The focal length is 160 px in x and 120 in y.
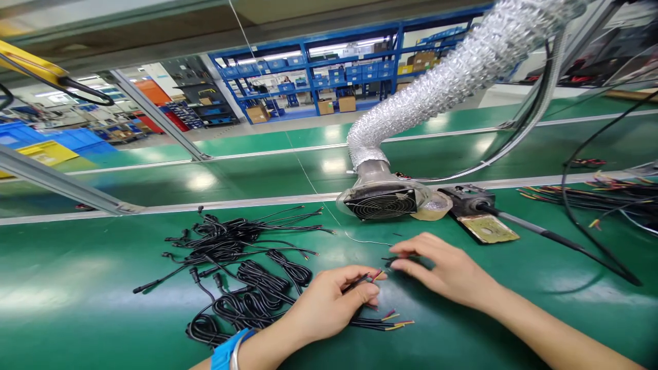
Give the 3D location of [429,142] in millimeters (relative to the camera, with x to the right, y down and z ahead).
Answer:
(654, -409, 1087)

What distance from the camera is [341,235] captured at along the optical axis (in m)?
0.358

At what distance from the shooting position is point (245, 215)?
1.438ft

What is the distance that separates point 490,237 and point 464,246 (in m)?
0.053

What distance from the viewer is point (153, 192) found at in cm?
70.9

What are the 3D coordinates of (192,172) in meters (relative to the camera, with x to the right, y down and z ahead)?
(-0.720, -0.111, 0.830)

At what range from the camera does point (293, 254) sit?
0.334m

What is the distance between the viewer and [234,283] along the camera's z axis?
316 mm

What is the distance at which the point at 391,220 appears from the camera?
0.380 m

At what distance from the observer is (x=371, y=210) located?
31.9 centimetres

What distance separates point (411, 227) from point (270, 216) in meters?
0.347

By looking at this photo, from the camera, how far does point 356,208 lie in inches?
12.39

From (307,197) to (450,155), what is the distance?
1.159 metres

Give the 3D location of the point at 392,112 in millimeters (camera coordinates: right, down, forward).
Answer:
(105, -177, 283)

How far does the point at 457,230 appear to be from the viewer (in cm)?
33.2

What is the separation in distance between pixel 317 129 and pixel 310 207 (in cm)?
460.0
